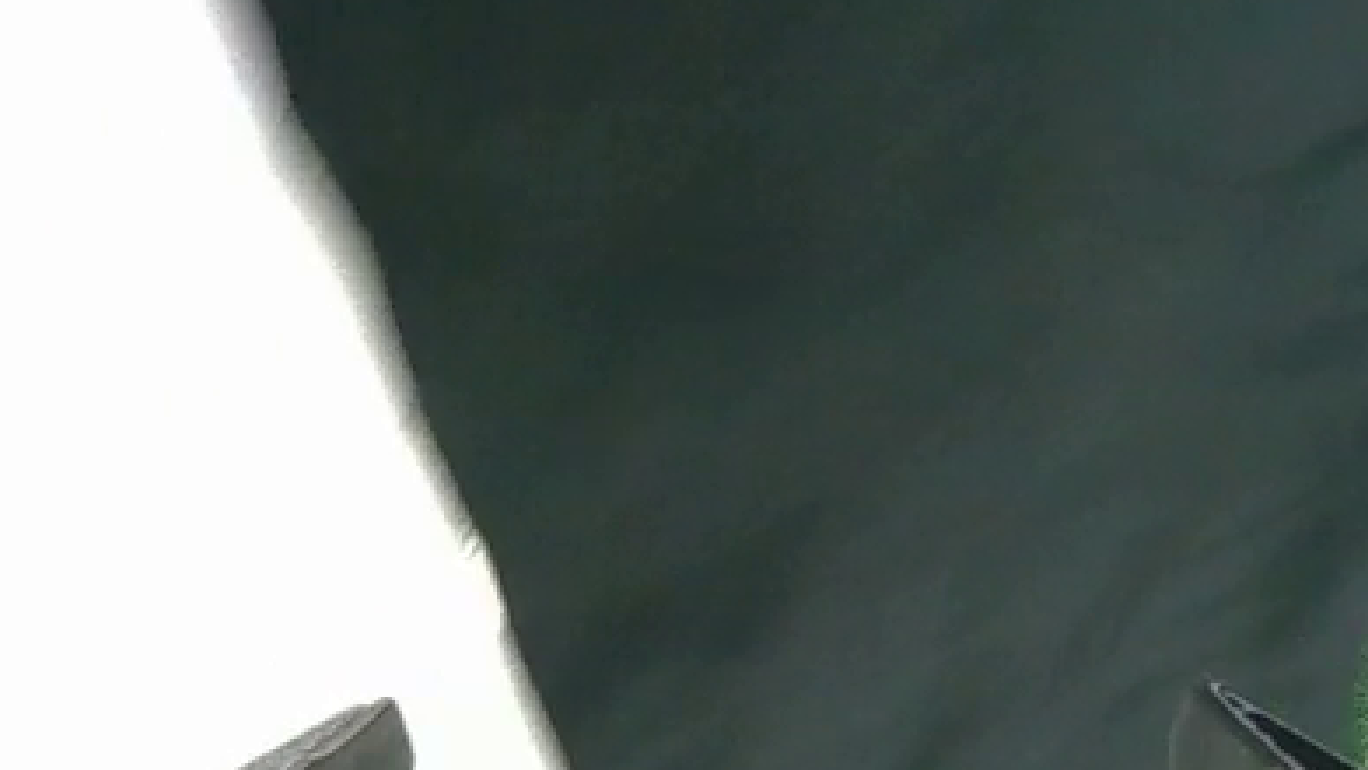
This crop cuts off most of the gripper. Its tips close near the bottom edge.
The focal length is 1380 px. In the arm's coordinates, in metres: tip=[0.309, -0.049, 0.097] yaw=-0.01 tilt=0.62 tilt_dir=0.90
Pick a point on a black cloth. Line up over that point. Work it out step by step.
Black cloth: pixel (963, 187)
Spot straight below the gripper: (593, 506)
Offset right in the image ≈ 0.061 m
Offset up in the image ≈ 0.046 m
Image right, in the arm's axes = (cos(yaw), sin(yaw)) = (cos(-0.01), sin(-0.01)) = (1.000, -0.010)
Image up, in the arm's axes = (-sin(yaw), cos(yaw)) = (0.010, 1.000)
Move = offset right × image right + offset up × image up = 0.061 × (1.000, -0.010) + 0.046 × (0.010, 1.000) = (0.061, 0.045) m
Target = tip + move = (0.309, -0.049) + (0.061, 0.045) = (0.370, -0.004) m
Distance to move = √(0.061² + 0.045²) = 0.076 m
Lined up before moving (within 0.02 m)? 0.076 ≥ 0.02, so no
